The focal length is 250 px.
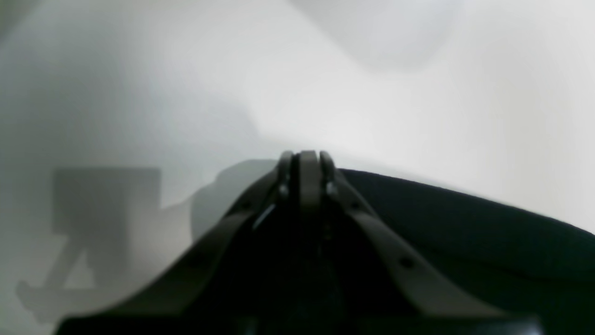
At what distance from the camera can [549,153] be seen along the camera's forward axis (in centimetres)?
16.8

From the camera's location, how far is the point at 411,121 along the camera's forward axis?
16.1 centimetres

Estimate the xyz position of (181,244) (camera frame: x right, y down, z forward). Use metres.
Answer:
(-0.070, 0.043, 0.146)

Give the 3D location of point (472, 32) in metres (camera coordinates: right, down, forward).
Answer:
(0.113, -0.092, 0.167)

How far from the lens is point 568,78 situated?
17.2cm

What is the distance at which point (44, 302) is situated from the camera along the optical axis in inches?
5.47

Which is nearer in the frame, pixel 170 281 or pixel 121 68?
pixel 170 281

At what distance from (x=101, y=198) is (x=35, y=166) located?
42mm

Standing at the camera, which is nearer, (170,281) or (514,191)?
(170,281)

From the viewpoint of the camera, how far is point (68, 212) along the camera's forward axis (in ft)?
0.466

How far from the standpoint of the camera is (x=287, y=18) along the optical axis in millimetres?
157

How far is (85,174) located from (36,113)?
45 mm

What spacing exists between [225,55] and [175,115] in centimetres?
4.7

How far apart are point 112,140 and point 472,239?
0.215 m

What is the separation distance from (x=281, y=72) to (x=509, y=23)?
15.9 cm

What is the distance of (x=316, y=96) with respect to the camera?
15.6 cm

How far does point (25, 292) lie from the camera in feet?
0.454

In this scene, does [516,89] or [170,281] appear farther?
[516,89]

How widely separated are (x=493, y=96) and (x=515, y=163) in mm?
47

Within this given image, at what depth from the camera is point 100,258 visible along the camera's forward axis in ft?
0.467

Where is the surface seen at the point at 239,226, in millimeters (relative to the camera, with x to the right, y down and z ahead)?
(-19, 17, 76)
